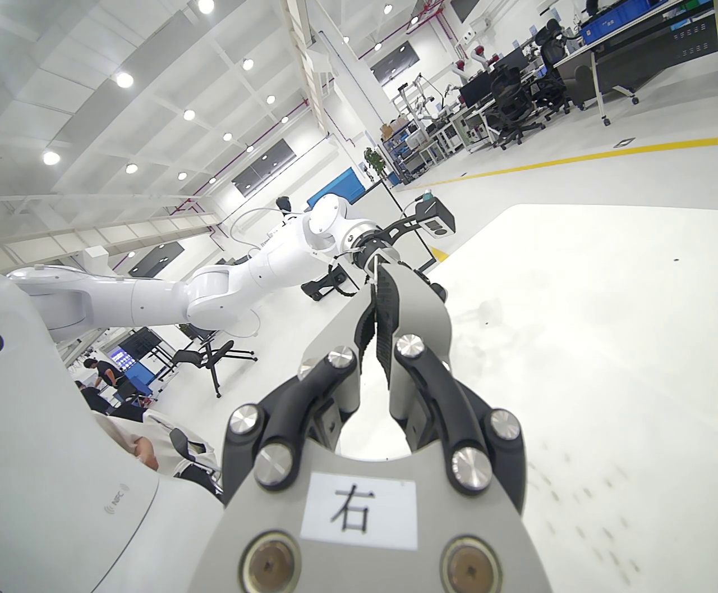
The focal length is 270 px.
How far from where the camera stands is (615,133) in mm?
2236

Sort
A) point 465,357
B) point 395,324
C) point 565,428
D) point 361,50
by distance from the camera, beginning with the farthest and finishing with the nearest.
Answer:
1. point 361,50
2. point 465,357
3. point 565,428
4. point 395,324

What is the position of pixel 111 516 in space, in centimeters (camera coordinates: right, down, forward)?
(-30.3, 27.3, 26.3)

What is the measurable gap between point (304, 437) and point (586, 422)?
0.281 m

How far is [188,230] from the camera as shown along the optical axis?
590.1 centimetres

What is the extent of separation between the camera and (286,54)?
174.69 inches

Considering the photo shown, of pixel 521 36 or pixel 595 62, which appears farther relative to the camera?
pixel 521 36

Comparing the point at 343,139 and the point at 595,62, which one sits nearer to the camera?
the point at 595,62

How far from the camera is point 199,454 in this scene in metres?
1.438

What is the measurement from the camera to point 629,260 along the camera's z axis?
330 mm

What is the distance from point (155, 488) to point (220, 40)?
486.9 centimetres

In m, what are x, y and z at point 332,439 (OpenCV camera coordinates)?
(-0.012, 0.052, 0.087)

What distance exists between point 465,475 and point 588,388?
279mm

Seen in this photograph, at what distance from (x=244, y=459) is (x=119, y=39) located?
421.6 cm

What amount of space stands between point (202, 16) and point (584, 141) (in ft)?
14.345

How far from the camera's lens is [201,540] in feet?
1.012

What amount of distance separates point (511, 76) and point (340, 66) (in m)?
2.770

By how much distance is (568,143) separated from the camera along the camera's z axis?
2.756 meters

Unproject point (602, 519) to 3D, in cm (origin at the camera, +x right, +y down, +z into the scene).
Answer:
(16.7, 17.1, 17.4)

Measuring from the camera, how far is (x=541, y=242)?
1.568 ft

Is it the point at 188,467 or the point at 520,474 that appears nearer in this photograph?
the point at 520,474

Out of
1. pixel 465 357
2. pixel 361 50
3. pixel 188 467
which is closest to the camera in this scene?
pixel 465 357

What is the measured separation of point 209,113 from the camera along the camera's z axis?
4419 millimetres
